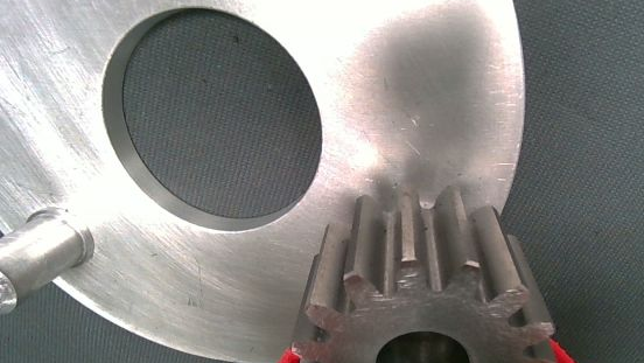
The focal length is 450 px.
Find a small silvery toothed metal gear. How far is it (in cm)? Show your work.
Pixel: (426, 328)
Edge pixels: (296, 330), (545, 307)
Span in the image = √((545 − 296)² + (330 − 307)²) = 250 px
Actual span ≈ 3.9 cm
Depth = focal length × actual span ÷ span in the image = 450 × 3.9 ÷ 250 = 7.0 cm
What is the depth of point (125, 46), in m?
0.095
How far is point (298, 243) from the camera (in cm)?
11.0
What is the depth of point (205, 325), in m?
0.123
